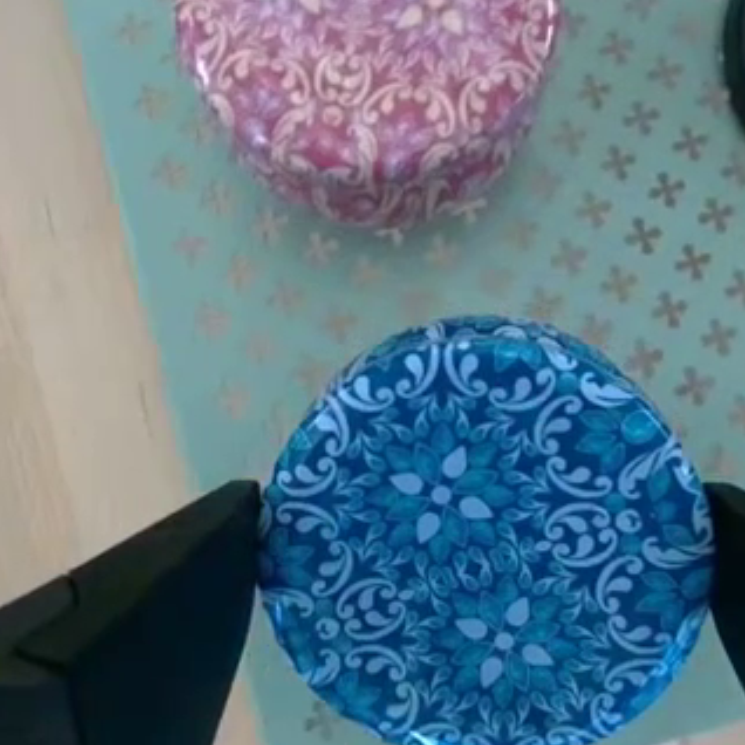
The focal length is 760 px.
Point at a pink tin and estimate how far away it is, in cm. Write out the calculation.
Pixel: (368, 76)
Edge pixels: (204, 98), (535, 98)
Size in pixels = 535 − 204 = 331 px
Actual size ≈ 5.0 cm
Distance from the camera = focal length × actual size / size in pixels = 760 × 5.0 / 331 = 11.5 cm
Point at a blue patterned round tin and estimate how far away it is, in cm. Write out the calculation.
Pixel: (486, 532)
Edge pixels: (360, 360), (604, 738)
Size in pixels = √((604 − 360)² + (738 − 360)²) = 450 px
Actual size ≈ 5.9 cm
Distance from the camera = focal length × actual size / size in pixels = 760 × 5.9 / 450 = 10.0 cm
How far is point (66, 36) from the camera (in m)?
0.299
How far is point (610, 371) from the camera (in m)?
0.094
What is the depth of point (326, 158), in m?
0.115
